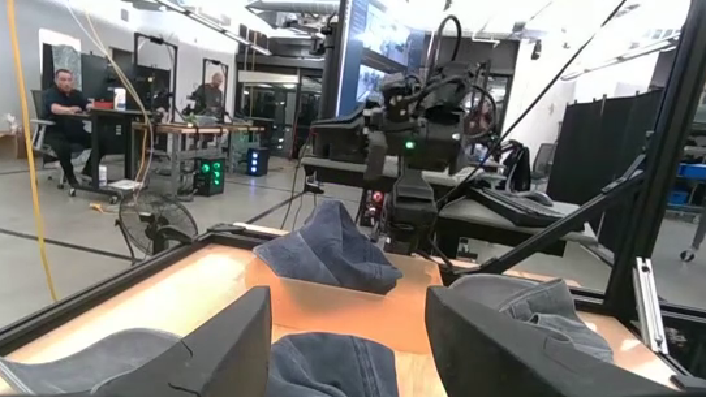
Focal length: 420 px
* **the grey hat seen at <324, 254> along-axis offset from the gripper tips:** 0.36 meters.
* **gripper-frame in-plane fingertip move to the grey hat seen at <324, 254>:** Right: 0.01 meters / down: 0.15 meters.
